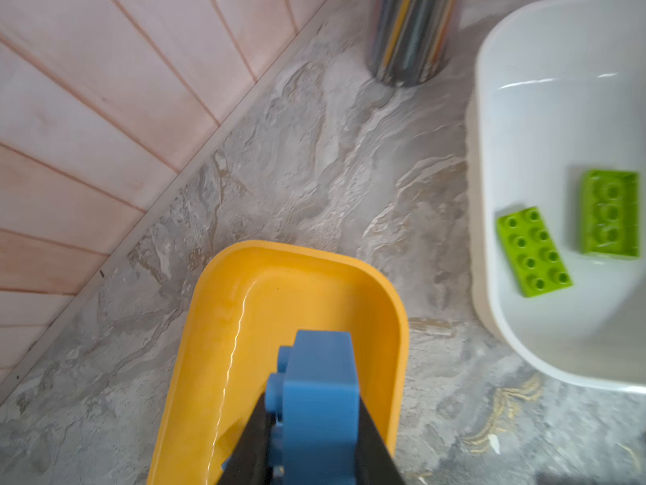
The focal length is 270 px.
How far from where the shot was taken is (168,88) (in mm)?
275

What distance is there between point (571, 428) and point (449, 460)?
91 mm

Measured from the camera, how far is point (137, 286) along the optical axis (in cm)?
29.5

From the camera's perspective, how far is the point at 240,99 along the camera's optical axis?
34.5 cm

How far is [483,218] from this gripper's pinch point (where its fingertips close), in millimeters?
161

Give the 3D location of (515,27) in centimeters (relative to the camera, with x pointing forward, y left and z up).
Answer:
(21.7, -14.3, 15.0)

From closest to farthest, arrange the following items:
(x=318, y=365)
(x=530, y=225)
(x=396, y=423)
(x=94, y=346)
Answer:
(x=318, y=365) → (x=396, y=423) → (x=530, y=225) → (x=94, y=346)

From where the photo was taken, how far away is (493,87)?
0.848 ft

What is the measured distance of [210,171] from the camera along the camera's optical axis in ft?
1.009

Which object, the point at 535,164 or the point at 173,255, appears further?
the point at 173,255

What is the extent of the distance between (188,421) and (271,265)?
139 millimetres

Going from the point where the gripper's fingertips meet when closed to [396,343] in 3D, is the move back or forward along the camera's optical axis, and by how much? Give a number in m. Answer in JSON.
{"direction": "forward", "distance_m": 0.095}

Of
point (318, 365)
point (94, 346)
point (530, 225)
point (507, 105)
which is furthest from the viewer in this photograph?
point (94, 346)

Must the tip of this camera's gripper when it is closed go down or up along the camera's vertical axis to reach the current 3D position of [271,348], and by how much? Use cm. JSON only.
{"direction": "down", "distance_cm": 4.0}

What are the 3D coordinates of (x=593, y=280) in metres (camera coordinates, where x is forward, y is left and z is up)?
(0.225, -0.211, -0.028)

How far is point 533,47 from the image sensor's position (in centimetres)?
23.6

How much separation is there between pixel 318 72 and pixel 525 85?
0.652ft

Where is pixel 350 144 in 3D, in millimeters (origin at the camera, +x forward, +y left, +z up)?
(284, -27, 93)

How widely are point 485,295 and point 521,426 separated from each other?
11.6cm

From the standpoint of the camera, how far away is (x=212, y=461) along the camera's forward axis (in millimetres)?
238

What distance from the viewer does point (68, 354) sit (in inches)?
11.57

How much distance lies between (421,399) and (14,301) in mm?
431

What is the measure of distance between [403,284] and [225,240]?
18.5cm

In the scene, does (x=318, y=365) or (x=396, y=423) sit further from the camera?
(x=396, y=423)

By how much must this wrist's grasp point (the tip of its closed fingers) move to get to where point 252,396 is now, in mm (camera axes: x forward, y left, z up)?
(154, 60, -81)

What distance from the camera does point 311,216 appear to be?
27.6 centimetres

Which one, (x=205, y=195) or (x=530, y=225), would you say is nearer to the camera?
(x=530, y=225)
